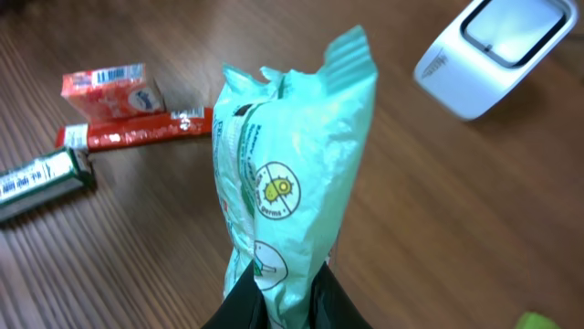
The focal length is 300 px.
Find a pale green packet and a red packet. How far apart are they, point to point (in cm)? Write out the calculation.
Pale green packet: pixel (293, 122), depth ≈ 7.0 cm
Red packet: pixel (114, 92), depth ≈ 26.7 cm
Offset across the image ≈ 16.9 cm
Depth offset = 26.7 - 7.0 = 19.7 cm
Straight-line distance = √(offset across the image² + depth offset²) = √(16.9² + 19.7²) = 26.0 cm
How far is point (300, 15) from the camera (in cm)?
37.9
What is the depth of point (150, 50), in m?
0.34
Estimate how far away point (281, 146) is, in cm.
6.9
